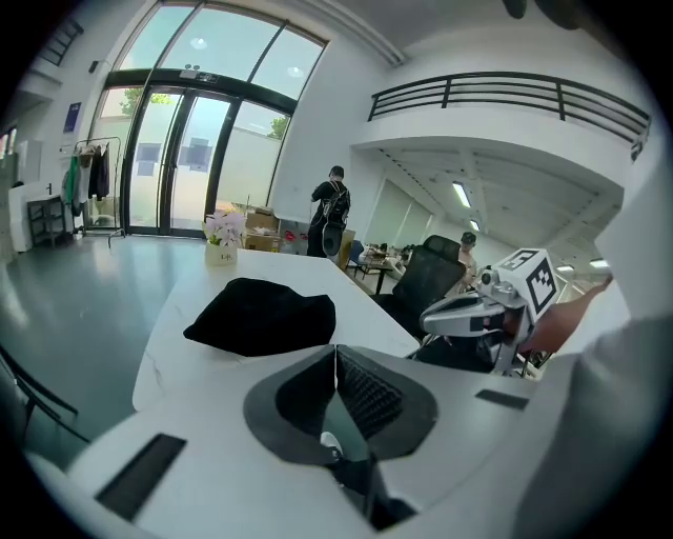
### Guess how far point (424, 226) is from the lens. (in meters)
About 5.44 m from the camera.

### closest to cam between point (387, 157) and point (379, 237)?
I'd say point (387, 157).

### In this picture, how far from the camera is point (351, 305)? (in meters)
Point (351, 305) sits about 0.57 m away.

### Depth estimate for point (474, 205), please. (in meters)
It's roughly 3.30 m from the lens.

### From this vantage point, how far off is point (401, 190)? (in meters)
Looks like 4.03 m.

### i need the depth for point (428, 155)
(in meters)
Point (428, 155) sits about 2.33 m away.

